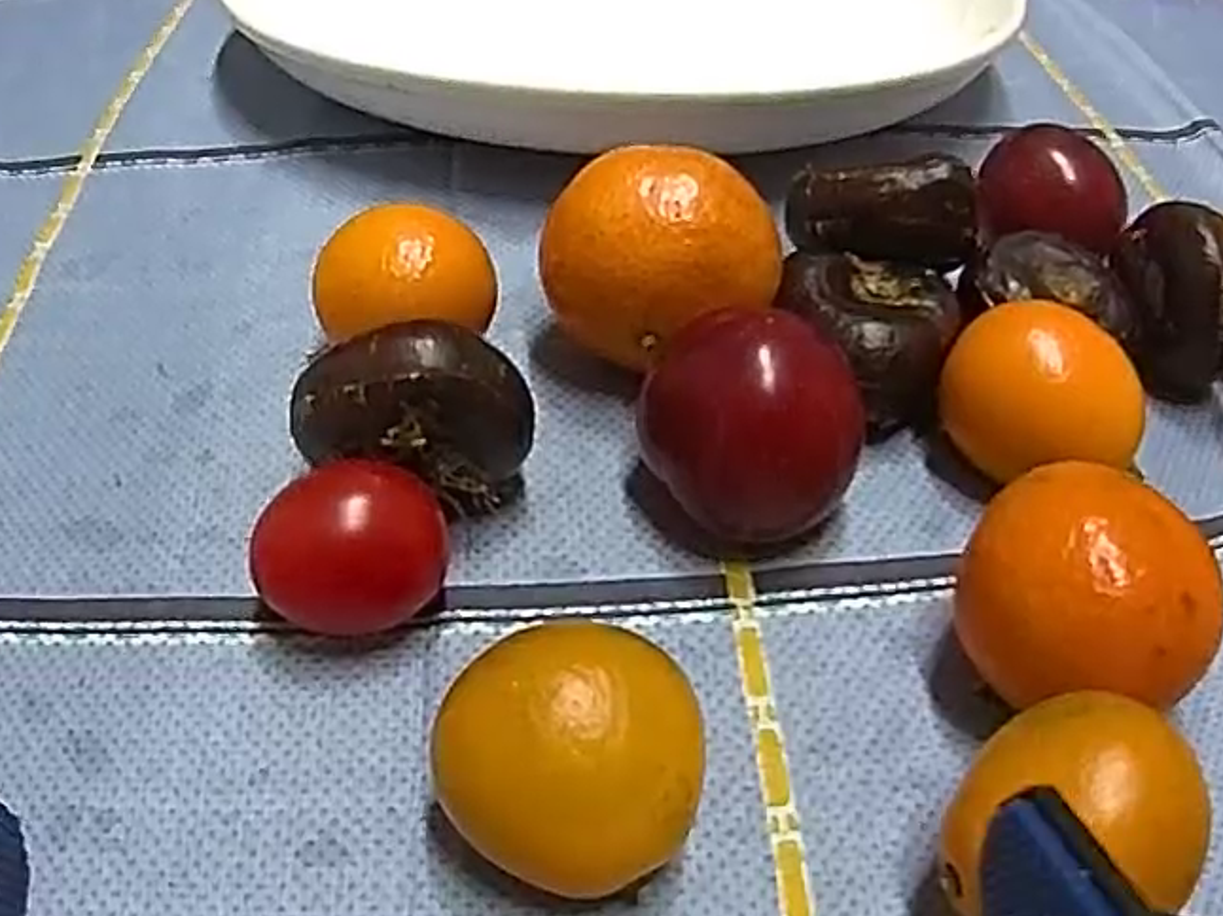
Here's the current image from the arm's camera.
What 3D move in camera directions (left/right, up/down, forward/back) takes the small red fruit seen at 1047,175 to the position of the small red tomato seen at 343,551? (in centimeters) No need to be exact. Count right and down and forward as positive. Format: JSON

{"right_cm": -15, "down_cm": 8, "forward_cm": -6}

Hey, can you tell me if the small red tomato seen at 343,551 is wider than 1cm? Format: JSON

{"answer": true}

